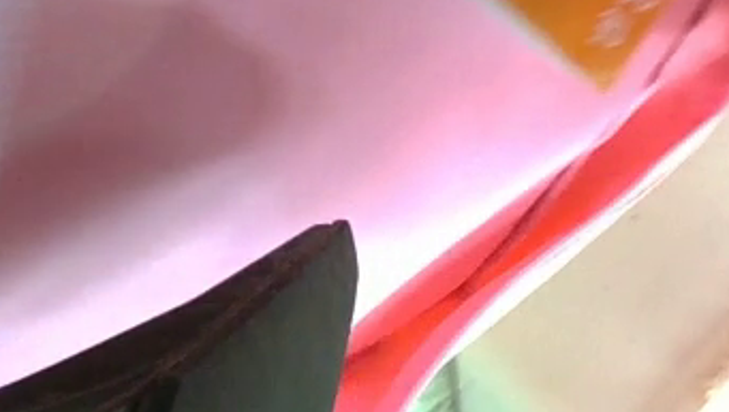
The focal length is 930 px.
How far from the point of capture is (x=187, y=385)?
0.094m

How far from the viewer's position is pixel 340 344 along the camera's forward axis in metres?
0.148

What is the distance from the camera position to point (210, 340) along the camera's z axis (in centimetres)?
10.2

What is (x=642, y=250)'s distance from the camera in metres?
0.403

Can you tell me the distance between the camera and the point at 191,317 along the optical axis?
11.0 centimetres

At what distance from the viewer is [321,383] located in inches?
5.41

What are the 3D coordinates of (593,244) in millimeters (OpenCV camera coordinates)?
(104, 18, 414)

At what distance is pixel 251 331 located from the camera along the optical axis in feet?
0.357

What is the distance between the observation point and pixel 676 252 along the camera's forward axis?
39.8cm

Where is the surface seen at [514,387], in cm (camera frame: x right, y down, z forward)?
(6.3, 7.5, 38.8)

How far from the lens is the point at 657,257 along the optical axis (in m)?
0.399

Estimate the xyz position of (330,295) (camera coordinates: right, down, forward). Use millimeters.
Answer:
(-4, 12, 139)
